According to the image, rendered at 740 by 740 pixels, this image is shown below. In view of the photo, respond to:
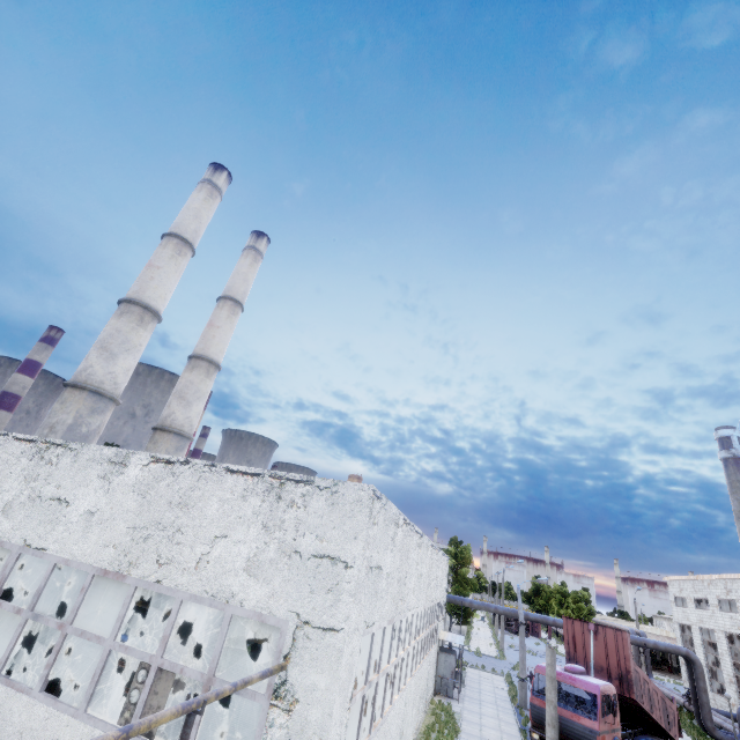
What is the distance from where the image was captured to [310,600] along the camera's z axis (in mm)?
7363

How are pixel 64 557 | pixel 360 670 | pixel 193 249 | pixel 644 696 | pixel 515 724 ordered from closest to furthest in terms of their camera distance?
pixel 64 557, pixel 644 696, pixel 515 724, pixel 360 670, pixel 193 249

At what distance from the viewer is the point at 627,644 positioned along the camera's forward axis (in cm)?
1798

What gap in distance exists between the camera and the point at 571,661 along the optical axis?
19406mm

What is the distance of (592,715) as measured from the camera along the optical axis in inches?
616

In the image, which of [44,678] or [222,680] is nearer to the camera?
[222,680]

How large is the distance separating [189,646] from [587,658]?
63.1 ft

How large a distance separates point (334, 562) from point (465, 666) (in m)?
34.7

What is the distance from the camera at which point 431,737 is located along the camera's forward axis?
55.8ft

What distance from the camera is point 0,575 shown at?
9414 mm

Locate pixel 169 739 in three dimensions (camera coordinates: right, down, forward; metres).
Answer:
(-6.71, 12.35, 12.37)

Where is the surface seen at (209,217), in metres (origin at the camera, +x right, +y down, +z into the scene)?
(-12.75, -12.11, 29.47)

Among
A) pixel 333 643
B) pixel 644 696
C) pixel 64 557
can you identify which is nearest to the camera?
pixel 333 643

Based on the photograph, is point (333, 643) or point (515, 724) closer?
point (333, 643)

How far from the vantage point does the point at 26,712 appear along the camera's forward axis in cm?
764

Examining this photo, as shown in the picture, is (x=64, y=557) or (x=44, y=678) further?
(x=64, y=557)

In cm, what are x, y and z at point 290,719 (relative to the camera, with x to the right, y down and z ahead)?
(-139, 616, 652)

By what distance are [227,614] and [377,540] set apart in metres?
3.46

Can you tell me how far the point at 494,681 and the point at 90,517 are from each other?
33.7 metres

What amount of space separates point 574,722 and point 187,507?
18.3 metres

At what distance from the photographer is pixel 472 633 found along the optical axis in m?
55.7

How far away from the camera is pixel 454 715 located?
20.4m

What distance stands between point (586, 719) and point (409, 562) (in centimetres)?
1092
